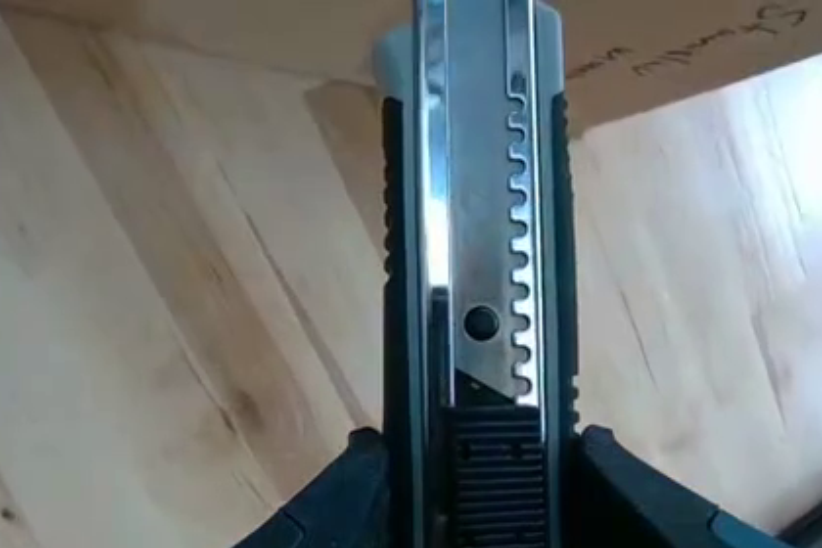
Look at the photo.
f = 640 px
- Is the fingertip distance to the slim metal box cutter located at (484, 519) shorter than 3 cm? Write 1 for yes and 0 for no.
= 1
